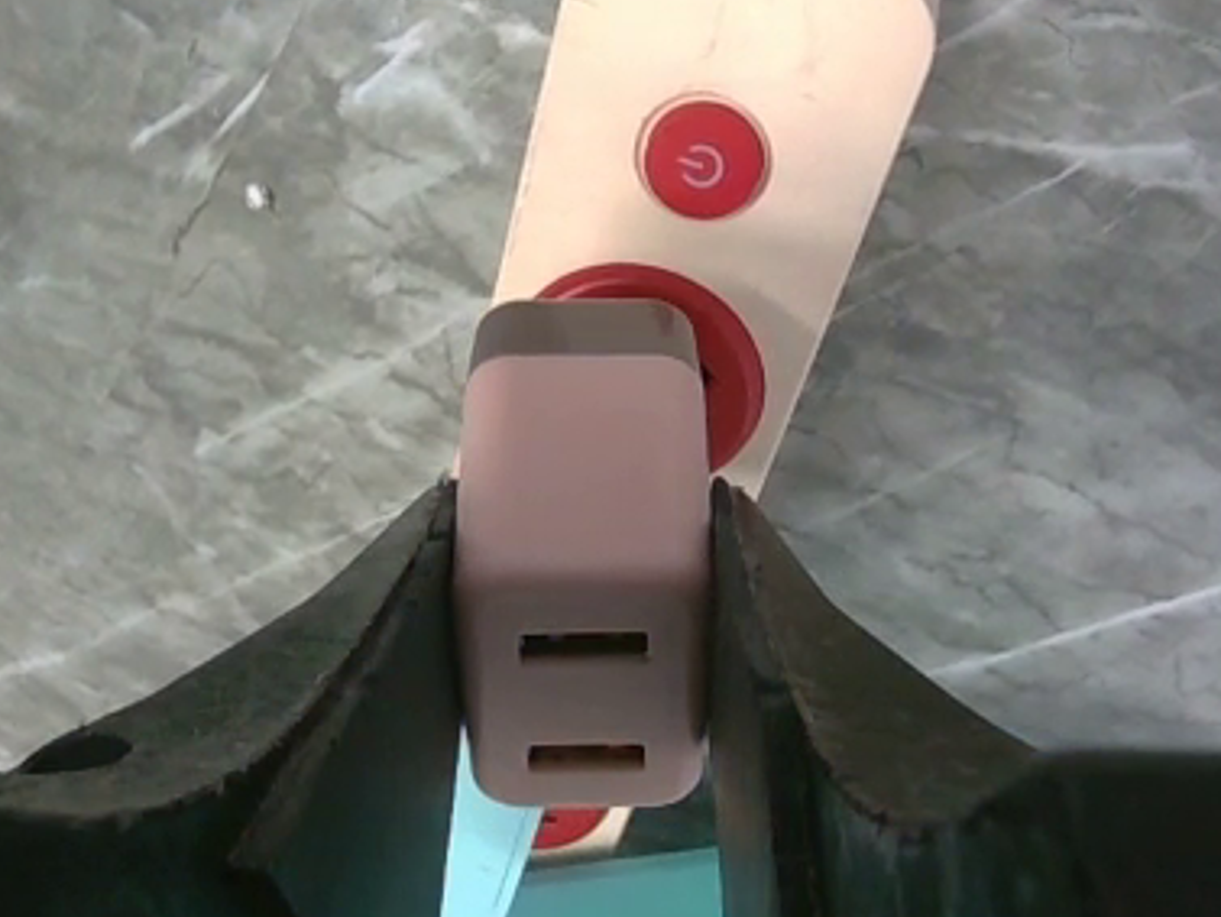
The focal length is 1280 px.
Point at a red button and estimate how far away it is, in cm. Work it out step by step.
Pixel: (707, 153)
Endpoints: (642, 160), (765, 160)
Size in the image = 765 - 642 = 123 px
Actual size ~ 1.6 cm
Distance from the camera = focal length * actual size / size in the image = 1280 * 1.6 / 123 = 16.7 cm
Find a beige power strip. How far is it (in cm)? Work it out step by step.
Pixel: (743, 46)
Endpoints: (541, 89), (870, 219)
Size in the image = sqrt((870 - 541)**2 + (219 - 89)**2) = 354 px
Actual size ~ 4.5 cm
Distance from the camera = focal length * actual size / size in the image = 1280 * 4.5 / 354 = 16.3 cm
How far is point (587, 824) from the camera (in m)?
0.222
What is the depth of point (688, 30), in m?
0.155
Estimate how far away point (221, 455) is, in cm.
24.7
